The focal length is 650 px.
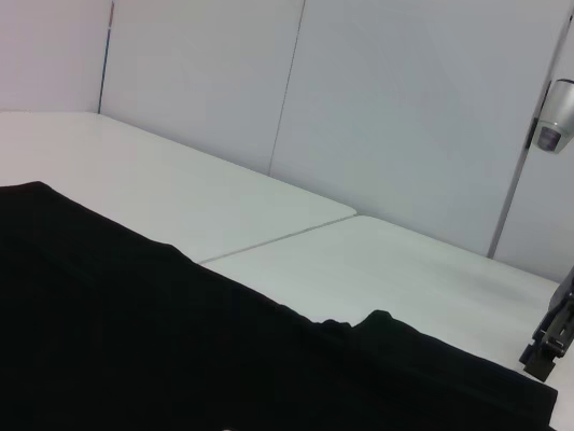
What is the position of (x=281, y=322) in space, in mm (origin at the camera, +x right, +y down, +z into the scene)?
(-5, 93, 570)

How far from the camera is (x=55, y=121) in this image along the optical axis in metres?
1.113

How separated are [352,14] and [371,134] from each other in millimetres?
178

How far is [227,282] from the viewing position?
62.5 centimetres

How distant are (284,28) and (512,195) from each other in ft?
1.413

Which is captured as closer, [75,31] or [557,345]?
[557,345]

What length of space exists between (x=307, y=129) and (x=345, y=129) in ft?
0.217

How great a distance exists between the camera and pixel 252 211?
2.897 ft

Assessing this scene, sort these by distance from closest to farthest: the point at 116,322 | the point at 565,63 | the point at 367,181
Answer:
the point at 116,322 → the point at 565,63 → the point at 367,181

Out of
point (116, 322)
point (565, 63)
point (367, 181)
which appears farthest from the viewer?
point (367, 181)

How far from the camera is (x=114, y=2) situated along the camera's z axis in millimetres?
1187

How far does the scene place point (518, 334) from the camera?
2.205ft

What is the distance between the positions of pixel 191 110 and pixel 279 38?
21.2 centimetres

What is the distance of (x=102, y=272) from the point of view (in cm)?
58.8

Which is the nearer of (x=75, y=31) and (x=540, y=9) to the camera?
(x=540, y=9)

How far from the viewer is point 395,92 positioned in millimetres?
962

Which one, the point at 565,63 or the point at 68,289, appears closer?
the point at 68,289

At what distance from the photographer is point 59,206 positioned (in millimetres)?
722

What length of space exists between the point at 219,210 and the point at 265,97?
0.959ft

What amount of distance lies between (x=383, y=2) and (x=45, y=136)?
540mm

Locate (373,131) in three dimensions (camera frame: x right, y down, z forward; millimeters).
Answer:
(130, -126, 989)

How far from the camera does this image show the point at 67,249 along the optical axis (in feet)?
2.026

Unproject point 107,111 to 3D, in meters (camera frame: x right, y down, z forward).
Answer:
(-0.336, -0.194, 1.240)
